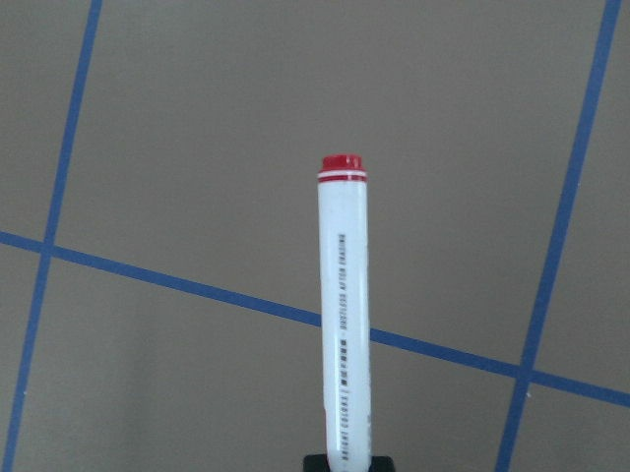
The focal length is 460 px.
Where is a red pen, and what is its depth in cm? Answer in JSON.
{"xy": [344, 315], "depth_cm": 12.9}
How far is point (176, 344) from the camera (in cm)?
38.1
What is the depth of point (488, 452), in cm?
35.0
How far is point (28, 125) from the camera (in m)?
0.393
